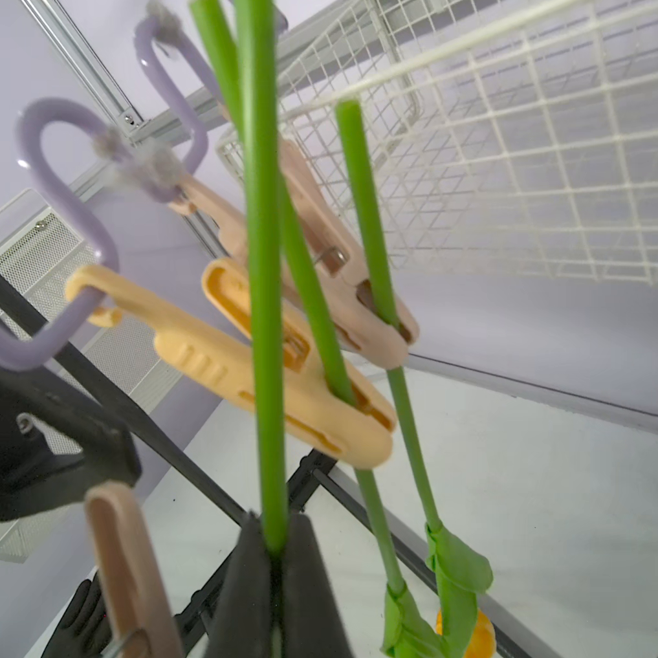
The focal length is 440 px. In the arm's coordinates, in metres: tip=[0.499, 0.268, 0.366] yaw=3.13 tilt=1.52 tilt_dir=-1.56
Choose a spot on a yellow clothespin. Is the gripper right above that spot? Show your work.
Yellow clothespin: pixel (215, 369)
Going straight down, the gripper lands: below the picture
Error right in the picture: about 0.006 m
Error up in the picture: about 0.014 m
Picture right, in the arm's axes = (cos(yaw), sin(yaw)) = (cos(3.13), sin(3.13)) = (-1.000, 0.012)
Picture up, in the arm's axes = (-sin(yaw), cos(yaw)) = (-0.012, -1.000)
Move = error right * picture right + error up * picture up = 0.006 * (-1.000, 0.012) + 0.014 * (-0.012, -1.000) = (-0.006, -0.014) m
Target = tip + move = (0.499, 0.268) + (-0.006, -0.014) = (0.493, 0.254) m
Distance to move = sqrt((-0.006)^2 + (-0.014)^2) = 0.015 m
Lined up (within 0.02 m)? 0.015 < 0.02, so yes
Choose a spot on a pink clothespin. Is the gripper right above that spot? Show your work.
Pink clothespin: pixel (350, 318)
Going straight down, the gripper lands: below the picture
Error right in the picture: about 0.034 m
Error up in the picture: about 0.030 m
Picture right, in the arm's axes = (cos(yaw), sin(yaw)) = (cos(3.13), sin(3.13)) = (-1.000, 0.012)
Picture up, in the arm's axes = (-sin(yaw), cos(yaw)) = (-0.012, -1.000)
Move = error right * picture right + error up * picture up = 0.034 * (-1.000, 0.012) + 0.030 * (-0.012, -1.000) = (-0.034, -0.030) m
Target = tip + move = (0.499, 0.268) + (-0.034, -0.030) = (0.465, 0.238) m
Distance to move = sqrt((-0.034)^2 + (-0.030)^2) = 0.045 m
Lined up (within 0.02 m)? 0.045 >= 0.02, so no
